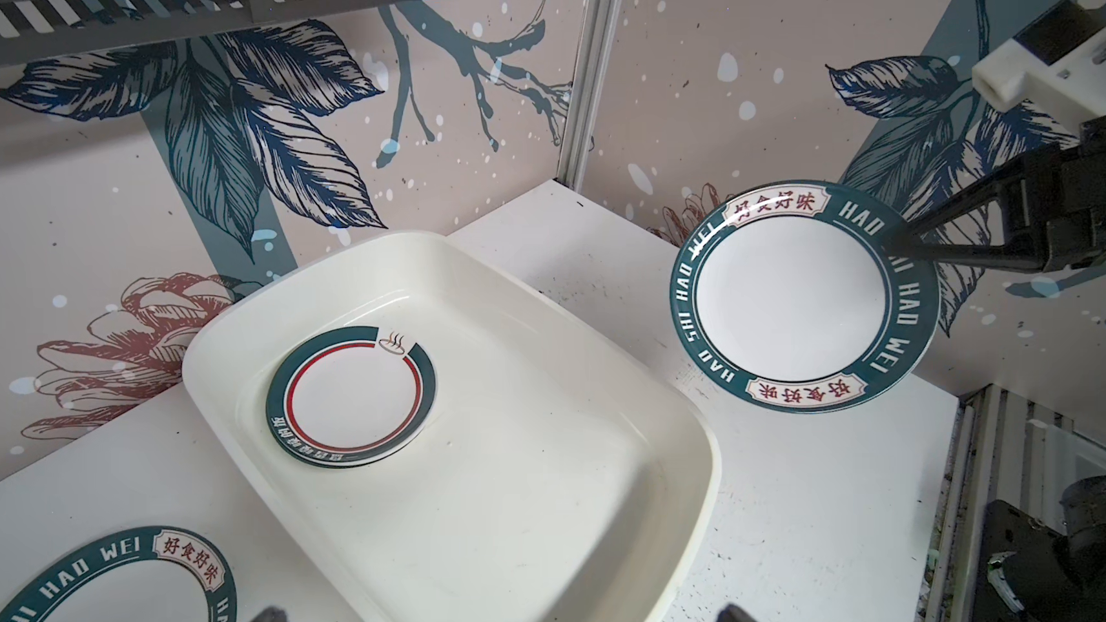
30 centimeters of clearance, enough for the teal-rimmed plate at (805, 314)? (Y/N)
Y
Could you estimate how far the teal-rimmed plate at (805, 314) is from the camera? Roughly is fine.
About 35 centimeters
